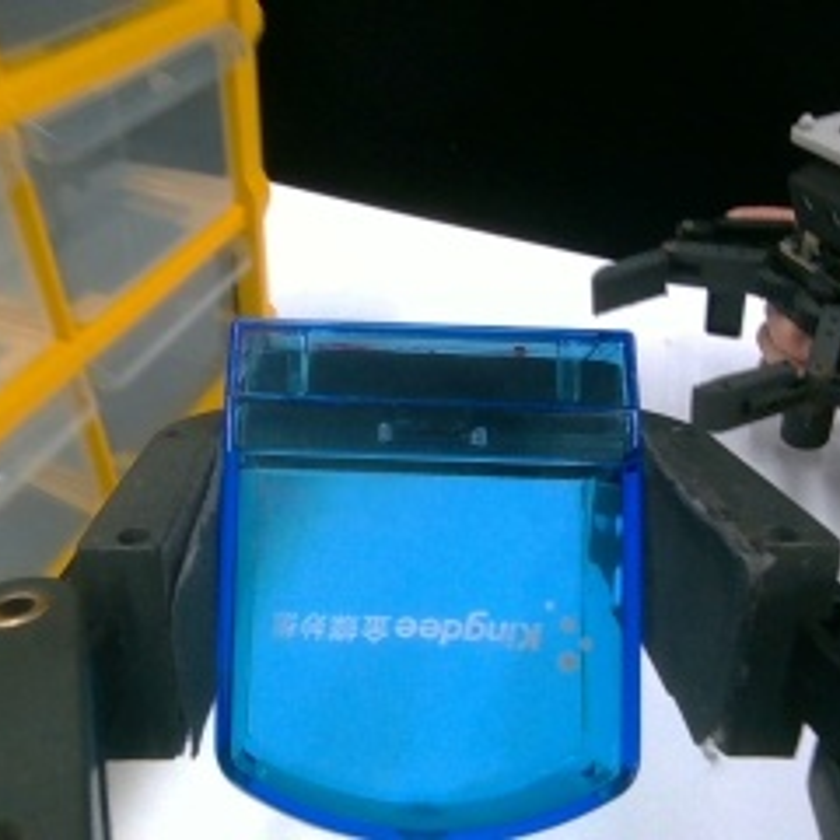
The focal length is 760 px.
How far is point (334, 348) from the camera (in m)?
0.078
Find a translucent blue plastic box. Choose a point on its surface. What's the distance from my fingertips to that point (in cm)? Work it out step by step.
Where the fingertips would meet: at (419, 463), depth ≈ 11.2 cm
Translucent blue plastic box: at (435, 470), depth ≈ 7.7 cm
Ahead = object depth − fingertip depth = 7.7 − 11.2 = -3.5 cm
Right of the fingertips ≈ -0.2 cm
Down from the fingertips ≈ -0.1 cm
Distance = √(ahead² + right² + down²) = √((-3.5)² + (-0.2)² + (-0.1)²) = 3.5 cm
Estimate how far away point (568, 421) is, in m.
0.077
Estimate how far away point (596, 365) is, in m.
0.078
